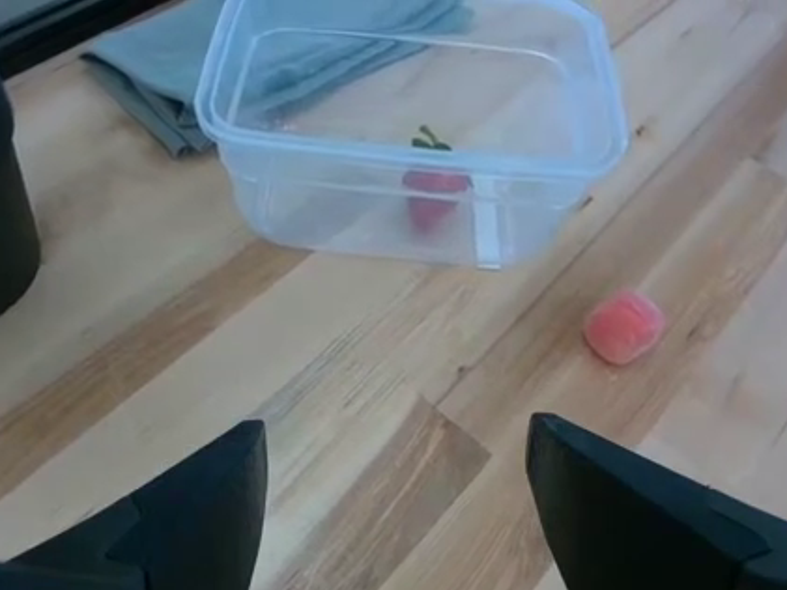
Prompt: Which vertical way does the arm shift, in its camera's picture, to aim straight at the strawberry at <430, 210>?
Response: Looks like up.

Prompt: Is the strawberry at <430, 210> left or right of the gripper, and by how much?
Response: It's 2.9 cm right.

Prompt: How far in the gripper's pointing direction does the strawberry at <430, 210> lie beyond the fingertips?
Response: Around 16.9 cm to go.

